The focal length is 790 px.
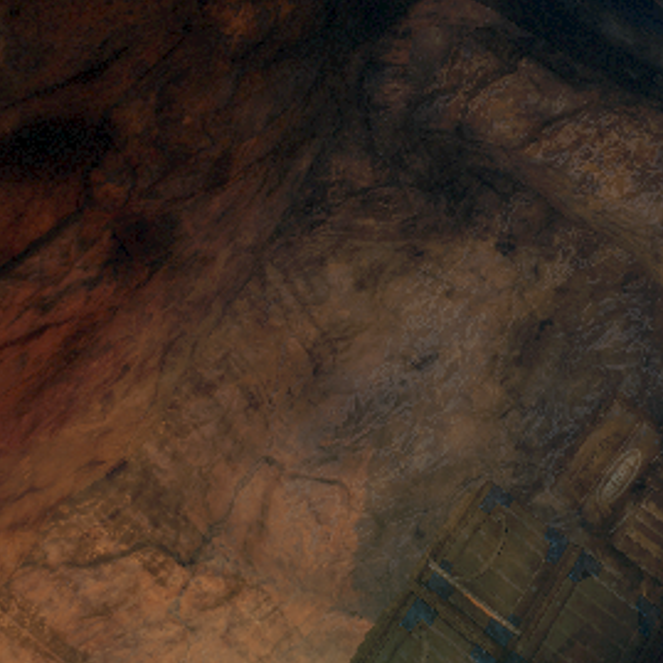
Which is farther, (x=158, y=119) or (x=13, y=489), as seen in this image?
(x=13, y=489)

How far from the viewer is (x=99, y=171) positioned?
5.05 meters

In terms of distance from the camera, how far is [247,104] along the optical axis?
574 centimetres

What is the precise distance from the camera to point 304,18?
18.3 feet

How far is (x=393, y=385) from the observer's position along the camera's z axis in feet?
31.7

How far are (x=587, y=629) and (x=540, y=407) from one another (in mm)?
3199

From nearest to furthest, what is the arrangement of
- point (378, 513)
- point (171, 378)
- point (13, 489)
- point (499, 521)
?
point (499, 521)
point (13, 489)
point (171, 378)
point (378, 513)

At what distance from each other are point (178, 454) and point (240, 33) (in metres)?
5.26

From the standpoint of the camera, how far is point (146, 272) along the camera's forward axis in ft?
21.8

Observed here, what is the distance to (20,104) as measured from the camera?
4.20 meters

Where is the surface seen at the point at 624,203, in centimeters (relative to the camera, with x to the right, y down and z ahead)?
(286, -125, 722)

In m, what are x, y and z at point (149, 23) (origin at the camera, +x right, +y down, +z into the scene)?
(-0.96, -1.68, 4.31)

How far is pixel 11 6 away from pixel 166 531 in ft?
21.2

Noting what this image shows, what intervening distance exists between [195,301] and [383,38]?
3.19 m

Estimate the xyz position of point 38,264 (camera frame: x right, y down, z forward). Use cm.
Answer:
(-170, -44, 509)

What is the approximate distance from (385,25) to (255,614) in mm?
6594

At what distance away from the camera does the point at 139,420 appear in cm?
817

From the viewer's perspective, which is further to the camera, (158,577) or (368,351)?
(368,351)

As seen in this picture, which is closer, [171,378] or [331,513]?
[171,378]

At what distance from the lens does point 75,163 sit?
15.9ft

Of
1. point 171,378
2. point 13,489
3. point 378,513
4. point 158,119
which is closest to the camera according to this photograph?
point 158,119

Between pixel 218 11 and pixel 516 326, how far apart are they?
5421 mm

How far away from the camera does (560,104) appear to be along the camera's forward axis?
7.44 m
